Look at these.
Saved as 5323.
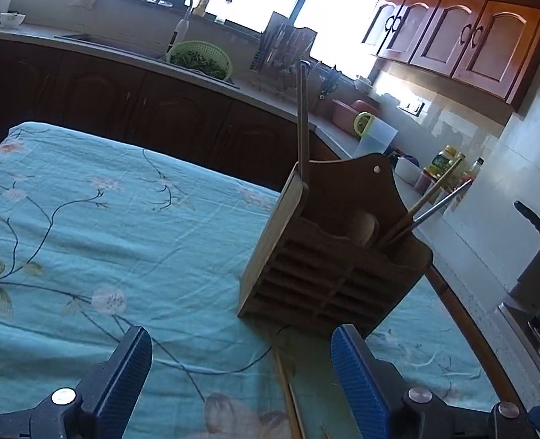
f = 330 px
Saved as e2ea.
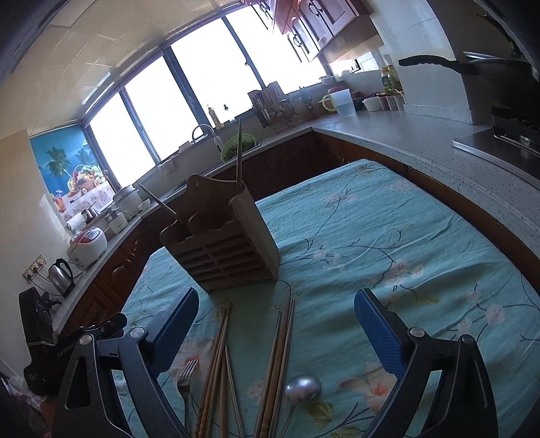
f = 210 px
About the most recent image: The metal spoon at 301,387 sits 5.7 inches from the camera.
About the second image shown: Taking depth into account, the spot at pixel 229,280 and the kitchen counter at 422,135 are 20.3 inches apart.
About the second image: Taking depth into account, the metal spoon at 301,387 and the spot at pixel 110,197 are 95.7 inches apart.
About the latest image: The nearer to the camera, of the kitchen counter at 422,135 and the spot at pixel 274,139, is the kitchen counter at 422,135.
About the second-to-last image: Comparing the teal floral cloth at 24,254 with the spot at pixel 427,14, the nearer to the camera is the teal floral cloth at 24,254.
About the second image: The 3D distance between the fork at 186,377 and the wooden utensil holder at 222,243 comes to 7.5 inches.
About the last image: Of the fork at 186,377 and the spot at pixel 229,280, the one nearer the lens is the fork at 186,377.
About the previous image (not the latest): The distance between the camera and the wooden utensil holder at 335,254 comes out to 11.6 inches.
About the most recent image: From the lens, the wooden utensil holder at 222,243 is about 10.3 inches away.
